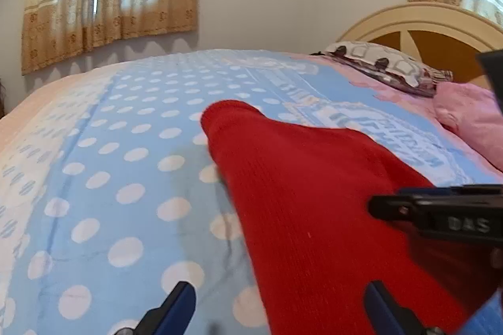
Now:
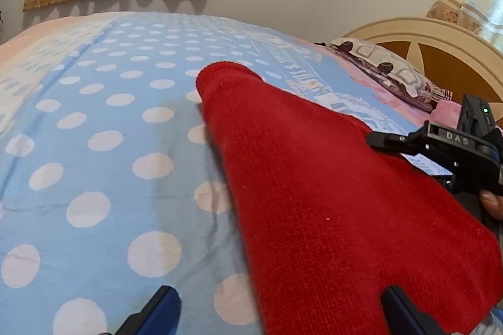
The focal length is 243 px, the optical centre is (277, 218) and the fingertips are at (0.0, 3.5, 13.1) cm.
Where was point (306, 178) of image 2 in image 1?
[293, 203]
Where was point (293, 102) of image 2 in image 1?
[287, 130]
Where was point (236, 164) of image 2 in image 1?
[238, 197]
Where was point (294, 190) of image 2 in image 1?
[283, 214]
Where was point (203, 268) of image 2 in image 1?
[222, 286]
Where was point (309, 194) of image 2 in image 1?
[294, 216]
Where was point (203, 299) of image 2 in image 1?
[224, 309]
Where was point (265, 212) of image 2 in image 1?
[260, 234]
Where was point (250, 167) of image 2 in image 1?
[247, 198]
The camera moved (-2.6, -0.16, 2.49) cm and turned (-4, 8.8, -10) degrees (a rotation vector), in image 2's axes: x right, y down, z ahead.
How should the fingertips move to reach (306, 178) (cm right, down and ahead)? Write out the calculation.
In image 1: (293, 203)
Lens distortion: small
Corrected for the turn = (293, 203) rotated by (4, -8.8, 10) degrees = (260, 186)
Shift in x = 260 − 306 = -46 px
Pixels from centre = 260 − 277 = -17 px
Depth = (focal length × move right − pixels from centre × move ahead) / shift = (243 × (-2.6) − (-17) × 2.49) / (-46) = (-631.8 − (-42.33)) / (-46) = -589.47 / (-46) = 12.8 cm
Right of the camera = (x − centre x) × depth / focal length = (306 − 277) × 12.8 / 243 = 1.5 cm
Down from the camera = (y − centre y) × depth / focal length = (178 − 218) × 12.8 / 243 = -2.1 cm
From the fingertips = (right, down, depth) − fingertips = (1.5, -2.1, 12.8) − (0.0, 3.5, 13.1) = (1.5, -5.6, -0.3) cm
Would closing now pinch that exact spot? no
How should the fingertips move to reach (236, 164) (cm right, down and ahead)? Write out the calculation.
In image 1: (238, 197)
Lens distortion: small
Corrected for the turn = (238, 197) rotated by (4, -8.8, 10) degrees = (204, 169)
Shift in x = 204 − 236 = -32 px
Pixels from centre = 204 − 277 = -73 px
Depth = (focal length × move right − pixels from centre × move ahead) / shift = (243 × (-2.6) − (-73) × 2.49) / (-32) = (-631.8 − (-181.77)) / (-32) = -450.03 / (-32) = 14.1 cm
Right of the camera = (x − centre x) × depth / focal length = (236 − 277) × 14.1 / 243 = -2.4 cm
Down from the camera = (y − centre y) × depth / focal length = (164 − 218) × 14.1 / 243 = -3.1 cm
From the fingertips = (right, down, depth) − fingertips = (-2.4, -3.1, 14.1) − (0.0, 3.5, 13.1) = (-2.4, -6.6, 1.0) cm
Would closing now pinch that exact spot? no
